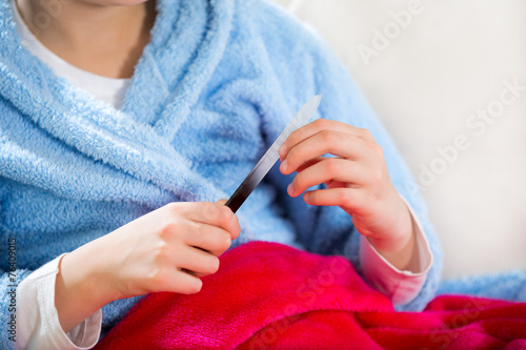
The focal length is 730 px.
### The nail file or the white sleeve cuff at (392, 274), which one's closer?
nail file

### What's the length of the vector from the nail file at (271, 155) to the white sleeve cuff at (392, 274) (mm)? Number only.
169

